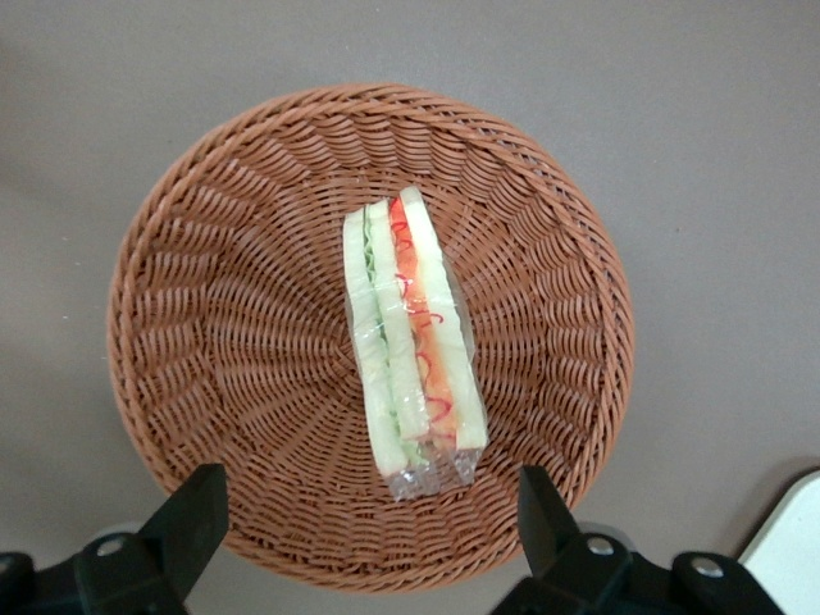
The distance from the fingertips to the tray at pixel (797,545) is 0.352 metres.
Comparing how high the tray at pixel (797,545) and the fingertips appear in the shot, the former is lower.
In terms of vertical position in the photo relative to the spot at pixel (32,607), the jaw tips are further up.
